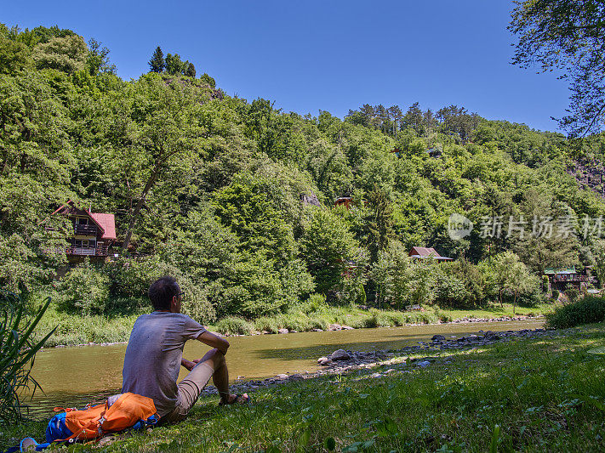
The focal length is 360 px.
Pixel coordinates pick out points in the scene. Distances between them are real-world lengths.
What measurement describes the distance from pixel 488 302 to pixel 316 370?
5196 cm

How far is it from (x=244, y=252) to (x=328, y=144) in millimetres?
43665

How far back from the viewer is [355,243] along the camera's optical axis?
5043cm

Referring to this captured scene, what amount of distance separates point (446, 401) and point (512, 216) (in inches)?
2979

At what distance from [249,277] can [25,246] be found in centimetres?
1802

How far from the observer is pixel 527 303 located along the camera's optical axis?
185 ft

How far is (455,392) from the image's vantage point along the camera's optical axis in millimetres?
3511

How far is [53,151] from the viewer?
2974cm

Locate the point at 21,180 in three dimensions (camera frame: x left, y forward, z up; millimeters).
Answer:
(20300, 25304, 3329)

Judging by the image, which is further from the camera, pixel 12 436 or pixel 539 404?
pixel 12 436

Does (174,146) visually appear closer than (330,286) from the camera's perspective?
Yes

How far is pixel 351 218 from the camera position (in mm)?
59250

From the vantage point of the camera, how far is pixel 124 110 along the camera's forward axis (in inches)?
1646

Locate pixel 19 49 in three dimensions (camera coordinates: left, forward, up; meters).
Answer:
(35.76, 44.16, 22.34)

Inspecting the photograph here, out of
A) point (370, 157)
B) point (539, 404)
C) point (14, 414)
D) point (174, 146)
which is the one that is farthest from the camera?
point (370, 157)

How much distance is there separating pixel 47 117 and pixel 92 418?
32844mm

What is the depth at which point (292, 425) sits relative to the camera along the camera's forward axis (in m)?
3.02

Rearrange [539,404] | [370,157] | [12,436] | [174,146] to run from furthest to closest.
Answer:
[370,157]
[174,146]
[12,436]
[539,404]

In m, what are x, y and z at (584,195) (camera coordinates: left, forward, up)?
(-58.95, 75.46, 6.44)

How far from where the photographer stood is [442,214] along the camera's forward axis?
72.5 m

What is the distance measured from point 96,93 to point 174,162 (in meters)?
24.4

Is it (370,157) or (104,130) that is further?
(370,157)

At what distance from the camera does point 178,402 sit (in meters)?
4.26
